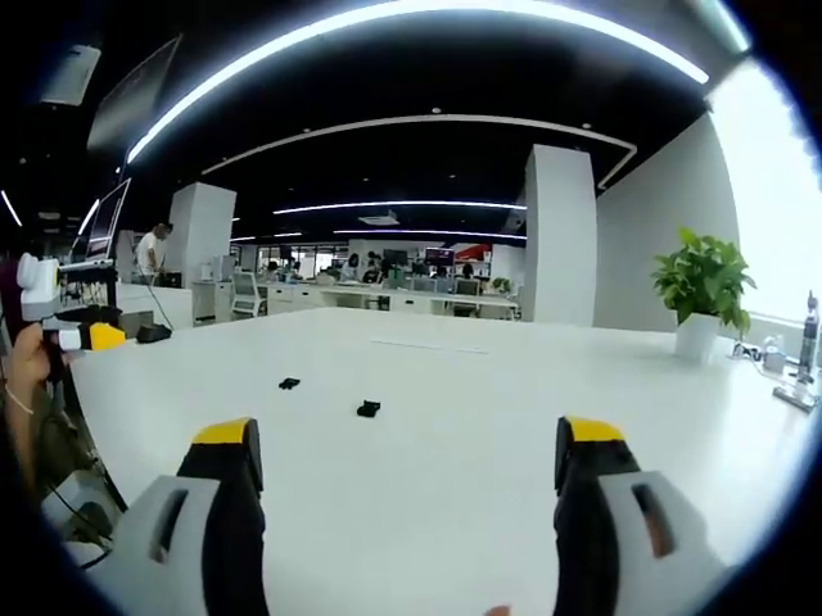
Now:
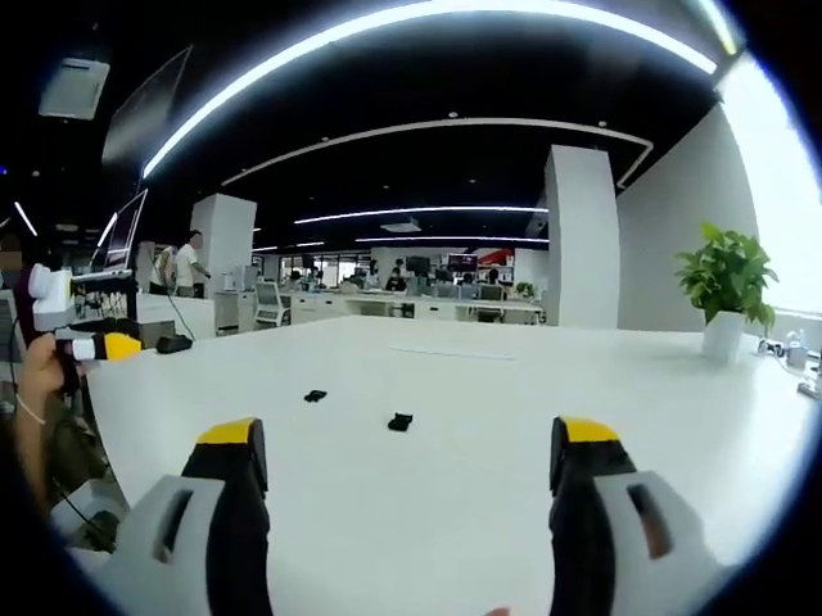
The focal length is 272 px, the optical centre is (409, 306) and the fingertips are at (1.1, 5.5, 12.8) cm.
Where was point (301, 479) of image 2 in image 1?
[276, 462]
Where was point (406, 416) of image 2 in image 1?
[374, 403]
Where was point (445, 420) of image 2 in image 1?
[419, 411]
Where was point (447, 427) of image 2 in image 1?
[421, 419]
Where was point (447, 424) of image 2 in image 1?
[421, 415]
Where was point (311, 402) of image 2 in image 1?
[285, 389]
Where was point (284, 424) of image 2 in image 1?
[263, 413]
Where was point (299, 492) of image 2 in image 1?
[275, 474]
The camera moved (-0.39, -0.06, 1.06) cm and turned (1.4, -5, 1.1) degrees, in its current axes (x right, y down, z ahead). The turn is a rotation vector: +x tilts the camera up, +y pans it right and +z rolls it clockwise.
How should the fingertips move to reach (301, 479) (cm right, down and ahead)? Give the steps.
Match in image 1: (276, 462)
Lens distortion: too large to triangulate
Depth by eye: about 16.6 cm
Right of the camera: about -8.4 cm
Down from the camera: about 13.4 cm
Offset = (right, down, depth) - fingertips = (-8.4, 13.4, 16.6) - (1.1, 5.5, 12.8) = (-9.5, 7.9, 3.8) cm
Would the fingertips close on that exact spot? no
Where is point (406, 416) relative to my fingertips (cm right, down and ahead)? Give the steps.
Match in image 1: (374, 403)
Lens distortion: small
With the camera's turn undone = (374, 403) rotated by (-1.4, 5, -1.1) degrees = (400, 410)
Shift in x = 400 - 406 = -6 px, too small to triangulate
Depth by eye: about 28.3 cm
Right of the camera: about -0.4 cm
Down from the camera: about 12.2 cm
Offset = (right, down, depth) - fingertips = (-0.4, 12.2, 28.3) - (1.1, 5.5, 12.8) = (-1.5, 6.7, 15.5) cm
Would the fingertips close on that exact spot? no
